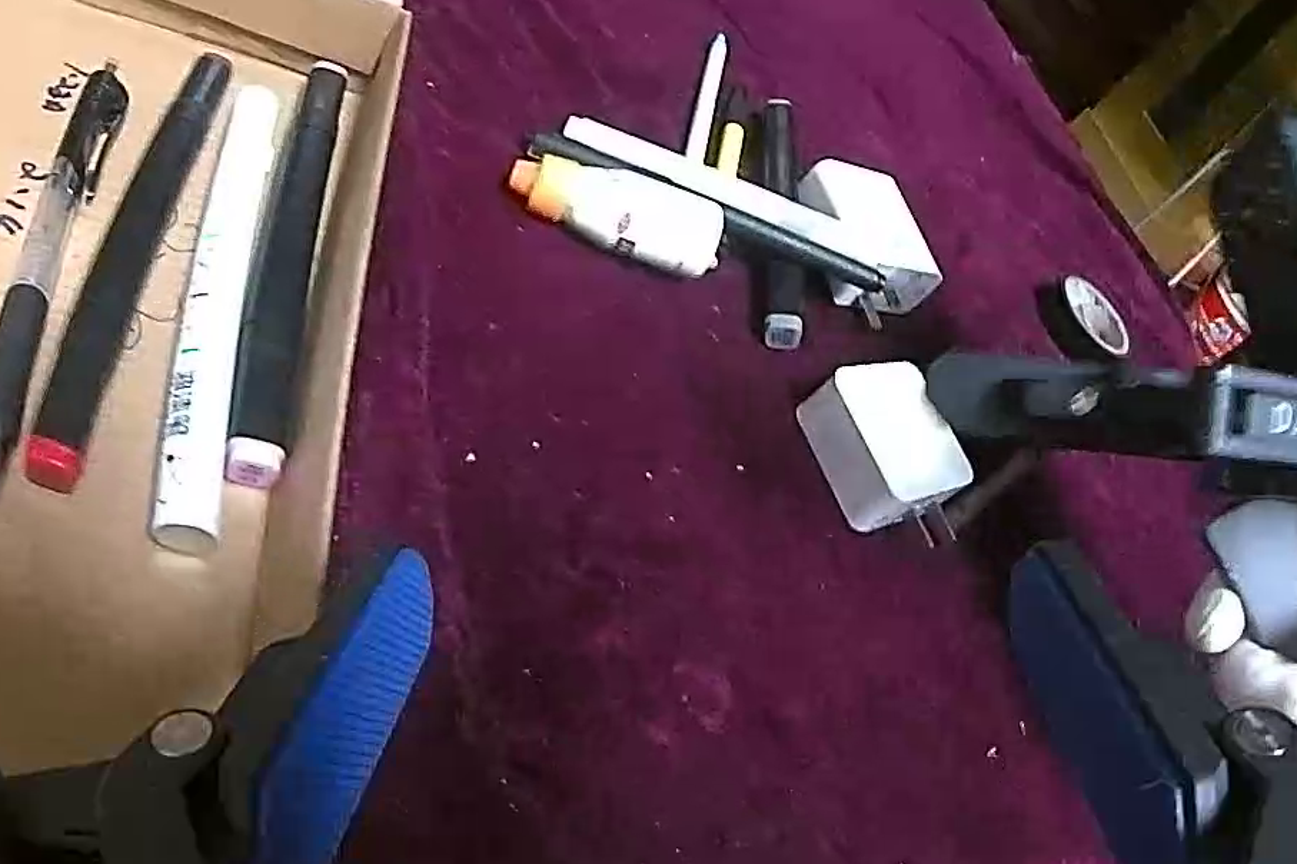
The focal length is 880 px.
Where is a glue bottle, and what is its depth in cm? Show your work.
Position in the image: (637, 216)
Edge pixels: (513, 171), (720, 246)
Span in the image = sqrt((720 - 513)^2 + (246 - 171)^2) = 220 px
True span: about 7.3 cm
Depth = focal length * true span / span in the image = 880 * 7.3 / 220 = 29.2 cm
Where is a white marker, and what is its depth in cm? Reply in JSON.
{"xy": [199, 396], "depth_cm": 16.5}
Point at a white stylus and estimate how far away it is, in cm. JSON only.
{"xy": [715, 60], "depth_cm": 40.9}
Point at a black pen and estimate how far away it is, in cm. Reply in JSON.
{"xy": [96, 332], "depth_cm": 16.1}
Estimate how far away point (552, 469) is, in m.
0.23
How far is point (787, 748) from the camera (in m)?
0.21
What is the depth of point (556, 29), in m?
0.36
